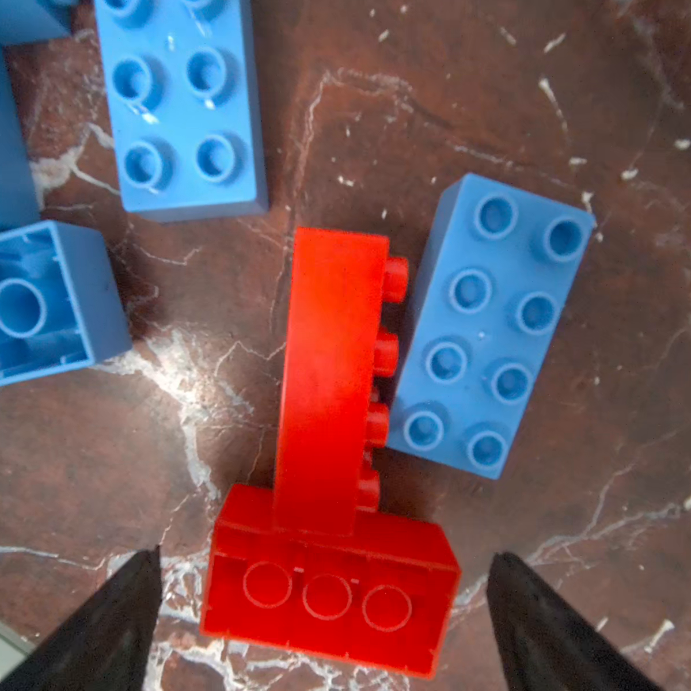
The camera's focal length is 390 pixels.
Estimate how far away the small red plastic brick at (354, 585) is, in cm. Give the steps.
Actual span ≈ 6.5 cm
Edge pixels: (210, 557), (451, 604)
Apparent span = √((451 - 210)² + (604 - 557)²) = 246 px
Depth = focal length · actual span / apparent span = 390 · 6.5 / 246 = 10.3 cm
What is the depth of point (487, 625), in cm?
12.9
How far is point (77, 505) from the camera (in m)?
0.125
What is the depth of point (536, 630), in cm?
7.3
